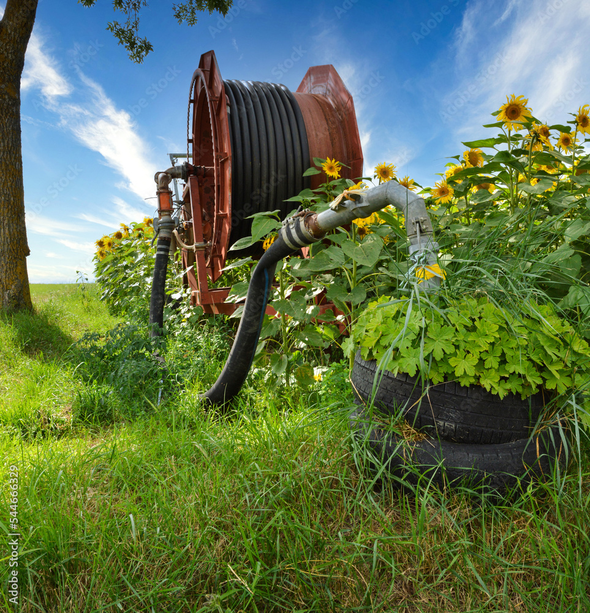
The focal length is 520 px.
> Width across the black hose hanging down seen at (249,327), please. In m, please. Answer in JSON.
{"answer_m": 0.09}
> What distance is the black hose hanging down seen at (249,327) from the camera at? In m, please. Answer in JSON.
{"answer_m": 2.21}
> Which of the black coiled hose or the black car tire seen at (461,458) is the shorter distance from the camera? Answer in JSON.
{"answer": "black car tire"}
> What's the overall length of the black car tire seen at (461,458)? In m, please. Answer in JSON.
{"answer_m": 0.64}
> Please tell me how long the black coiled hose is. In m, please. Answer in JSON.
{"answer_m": 1.21}
